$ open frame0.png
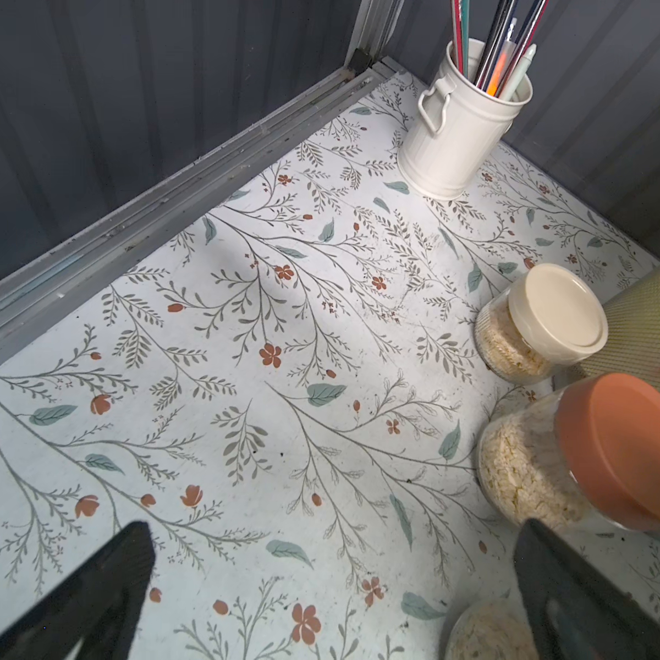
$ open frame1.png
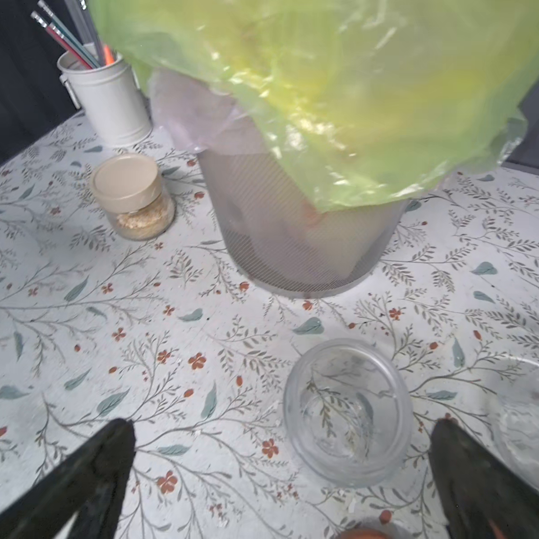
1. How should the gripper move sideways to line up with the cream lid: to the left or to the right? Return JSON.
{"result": "left"}
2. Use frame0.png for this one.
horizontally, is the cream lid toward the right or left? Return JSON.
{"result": "right"}
